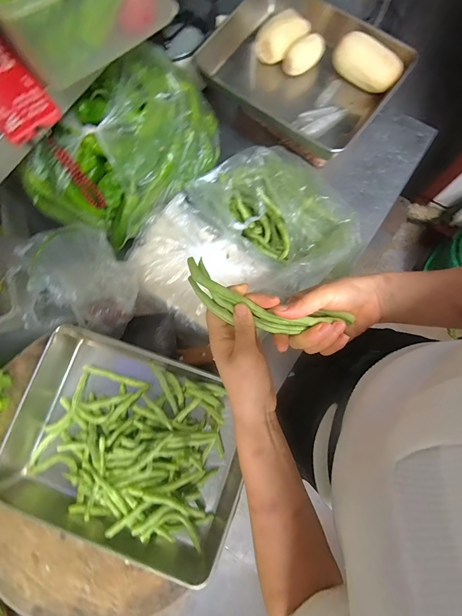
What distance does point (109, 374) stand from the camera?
0.519 m

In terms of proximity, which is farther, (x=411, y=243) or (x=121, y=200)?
(x=411, y=243)

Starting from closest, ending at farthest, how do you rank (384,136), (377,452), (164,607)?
(377,452), (164,607), (384,136)

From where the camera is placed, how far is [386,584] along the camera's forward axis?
0.590 ft

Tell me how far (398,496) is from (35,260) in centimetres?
55.1

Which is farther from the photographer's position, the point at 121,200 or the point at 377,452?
the point at 121,200

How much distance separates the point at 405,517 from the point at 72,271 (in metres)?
0.515

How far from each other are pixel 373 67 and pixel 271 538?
0.765 meters

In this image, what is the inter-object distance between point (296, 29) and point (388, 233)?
1.027m

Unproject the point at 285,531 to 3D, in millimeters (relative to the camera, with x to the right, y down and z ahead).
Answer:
(56, 228, 315)

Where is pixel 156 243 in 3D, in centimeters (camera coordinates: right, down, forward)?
(-13.3, -11.5, 55.0)

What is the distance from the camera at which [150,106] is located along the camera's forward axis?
51.1 cm

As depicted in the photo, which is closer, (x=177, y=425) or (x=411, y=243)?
(x=177, y=425)

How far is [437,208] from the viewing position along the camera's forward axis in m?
1.349

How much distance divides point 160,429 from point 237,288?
27.8 centimetres

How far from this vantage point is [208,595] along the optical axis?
43.72 inches

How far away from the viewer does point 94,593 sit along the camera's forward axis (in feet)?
1.517

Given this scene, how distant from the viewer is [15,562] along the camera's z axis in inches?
18.69

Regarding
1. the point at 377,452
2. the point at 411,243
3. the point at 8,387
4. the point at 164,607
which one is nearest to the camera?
the point at 377,452

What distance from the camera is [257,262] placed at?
0.553 m

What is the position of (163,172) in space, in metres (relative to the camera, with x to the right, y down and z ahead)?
(-0.117, -0.233, 0.530)

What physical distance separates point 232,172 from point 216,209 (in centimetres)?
11.8

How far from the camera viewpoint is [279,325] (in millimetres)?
341
